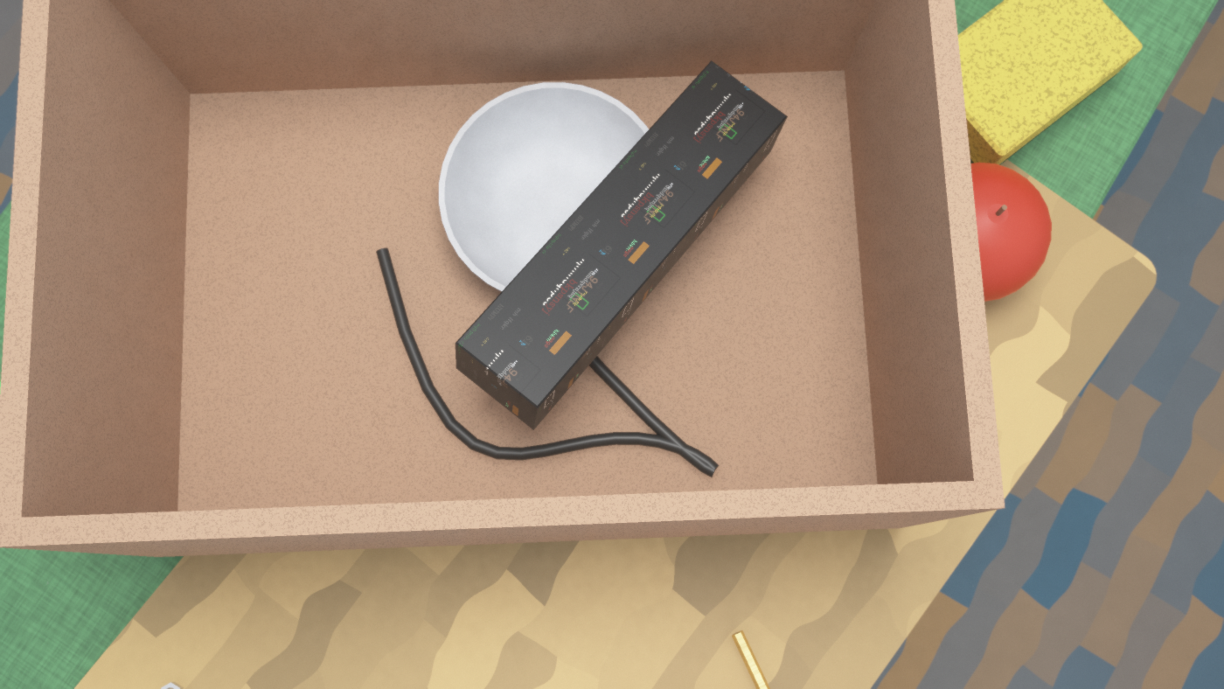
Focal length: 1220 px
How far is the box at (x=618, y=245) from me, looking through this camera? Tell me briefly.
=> Somewhere near 56.7 cm.
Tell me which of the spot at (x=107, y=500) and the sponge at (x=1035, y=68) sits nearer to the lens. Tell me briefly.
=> the spot at (x=107, y=500)
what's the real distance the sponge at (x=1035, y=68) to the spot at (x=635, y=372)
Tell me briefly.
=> Estimated: 26.1 cm.
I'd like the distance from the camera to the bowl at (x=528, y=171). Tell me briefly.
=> Estimated at 65.5 cm.
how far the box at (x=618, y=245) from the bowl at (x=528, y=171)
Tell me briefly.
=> I get 11.1 cm.
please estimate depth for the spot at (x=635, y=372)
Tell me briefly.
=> 63.8 cm, roughly.
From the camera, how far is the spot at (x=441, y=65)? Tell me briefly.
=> It's 64.4 cm away.
